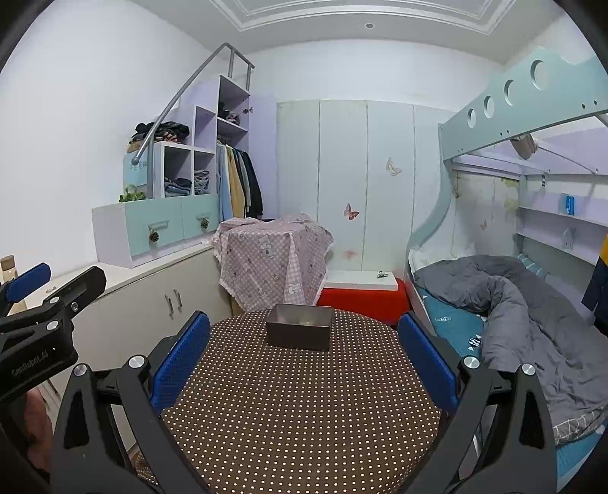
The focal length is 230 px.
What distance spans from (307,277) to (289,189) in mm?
818

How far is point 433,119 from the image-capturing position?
153.1 centimetres

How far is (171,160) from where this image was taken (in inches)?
47.46

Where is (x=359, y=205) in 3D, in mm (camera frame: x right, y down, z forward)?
(461, -349, 1855)

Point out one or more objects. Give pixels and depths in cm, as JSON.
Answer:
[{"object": "brown dotted table", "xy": [304, 418], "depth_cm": 30.8}, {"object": "dark metal tin", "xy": [300, 331], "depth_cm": 48.5}]

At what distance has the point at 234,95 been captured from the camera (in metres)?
1.636

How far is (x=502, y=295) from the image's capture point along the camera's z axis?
788 millimetres

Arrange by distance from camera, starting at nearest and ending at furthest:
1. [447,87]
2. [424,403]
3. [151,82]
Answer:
1. [424,403]
2. [151,82]
3. [447,87]

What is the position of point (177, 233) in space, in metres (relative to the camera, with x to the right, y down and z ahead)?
(-0.666, -0.079, 1.124)

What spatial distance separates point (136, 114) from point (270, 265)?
130.6 centimetres

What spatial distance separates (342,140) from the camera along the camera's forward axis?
1.763 m

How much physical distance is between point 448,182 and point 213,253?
1.829m

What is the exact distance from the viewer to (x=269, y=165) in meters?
1.865

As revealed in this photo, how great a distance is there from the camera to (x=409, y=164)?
1.680 m

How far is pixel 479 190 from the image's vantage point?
61.23 inches

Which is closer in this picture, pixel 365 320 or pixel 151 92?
pixel 365 320

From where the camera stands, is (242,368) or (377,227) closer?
(242,368)

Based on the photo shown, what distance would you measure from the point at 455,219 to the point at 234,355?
193.1cm
